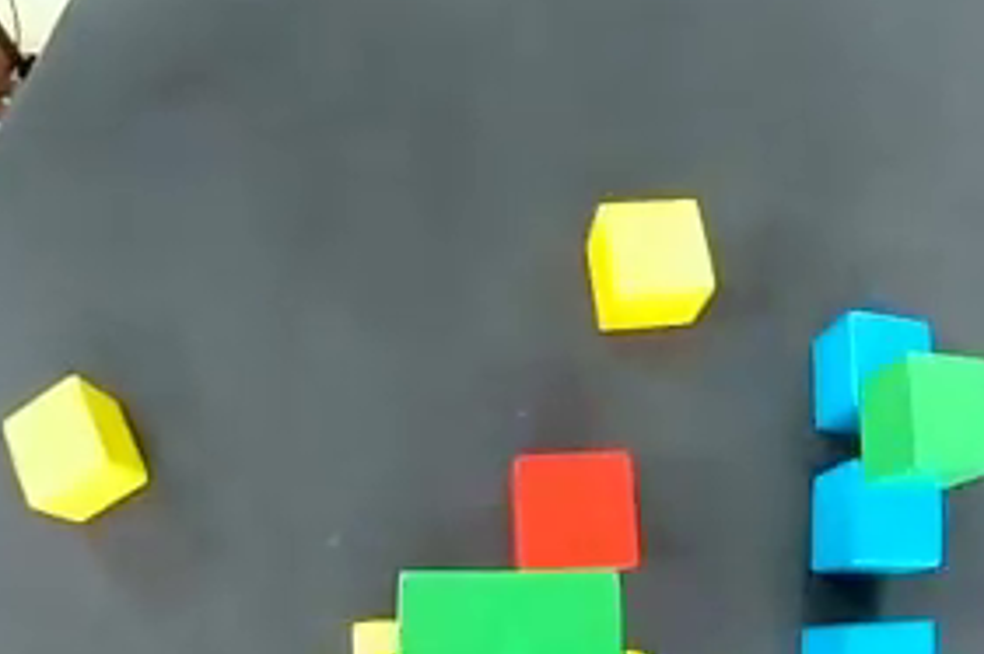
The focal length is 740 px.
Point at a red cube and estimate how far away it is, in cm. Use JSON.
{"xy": [572, 498], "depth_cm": 18.3}
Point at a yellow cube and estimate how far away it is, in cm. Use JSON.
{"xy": [75, 452], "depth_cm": 17.9}
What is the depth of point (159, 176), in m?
0.240
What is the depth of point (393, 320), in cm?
22.7
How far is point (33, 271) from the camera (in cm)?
22.7
